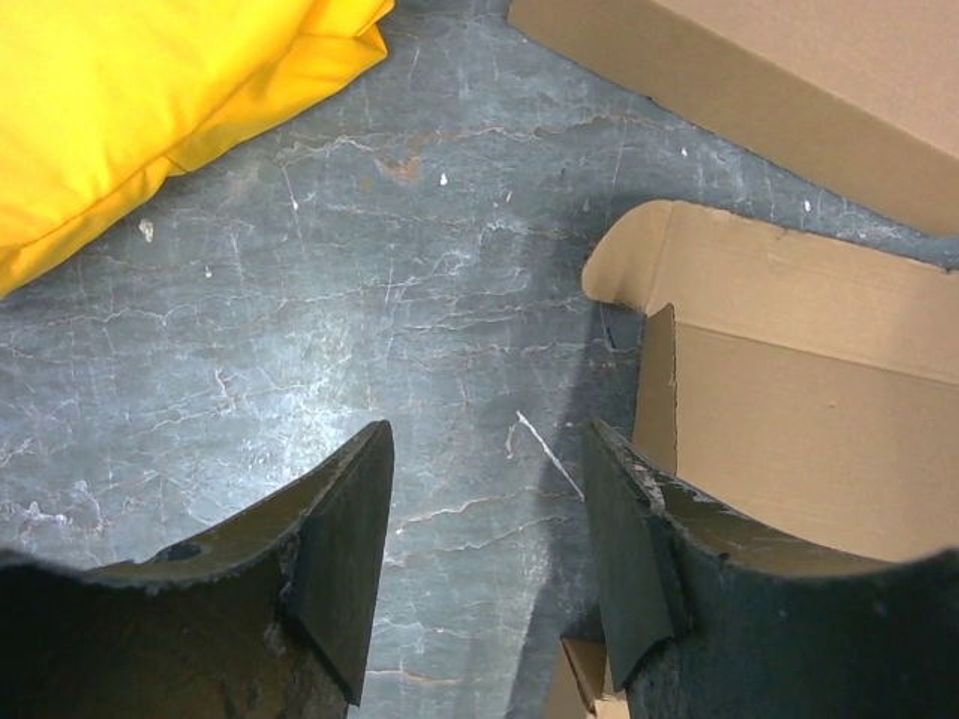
Operator: Which direction, right or left, gets the cardboard at (836,89) over to the box at (580,689)?
Robot: left
Operator: Regarding the picture, is the box at (580,689) down or up from the cardboard at (836,89)?
Robot: down
Operator: If the gripper were moved 30 cm forward, would its fingertips pass beyond the cardboard at (836,89)?
Robot: Yes.
